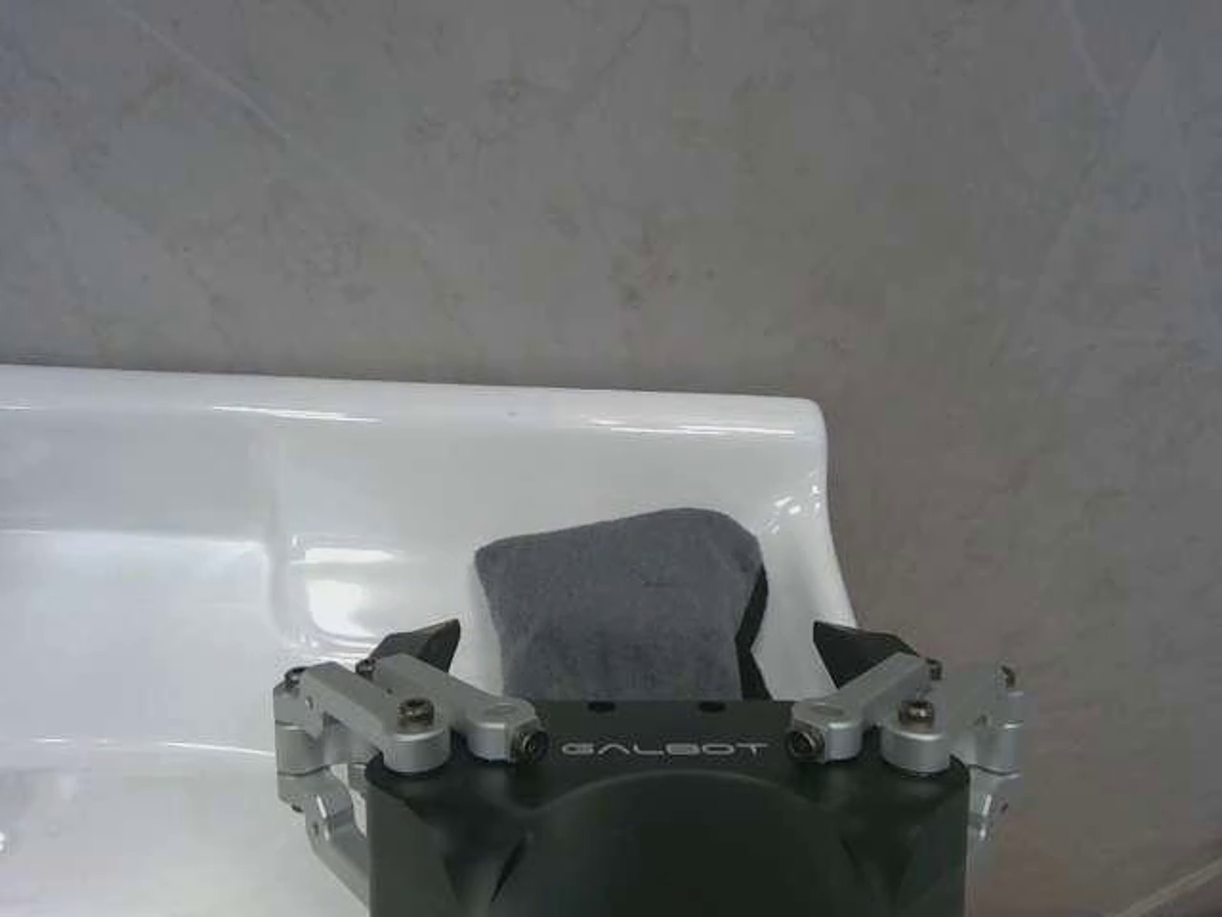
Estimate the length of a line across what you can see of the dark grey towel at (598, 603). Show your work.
Actual size ~ 10.0 cm
Endpoints: (489, 603), (764, 603)
Size in the image = 764 - 489 = 275 px
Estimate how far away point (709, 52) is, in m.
0.223
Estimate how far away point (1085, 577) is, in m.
0.419
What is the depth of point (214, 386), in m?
0.286
